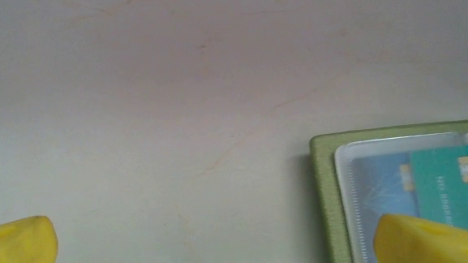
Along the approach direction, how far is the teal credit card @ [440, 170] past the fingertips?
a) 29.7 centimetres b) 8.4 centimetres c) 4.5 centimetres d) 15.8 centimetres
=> c
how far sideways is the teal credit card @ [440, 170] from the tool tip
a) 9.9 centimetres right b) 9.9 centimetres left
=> a
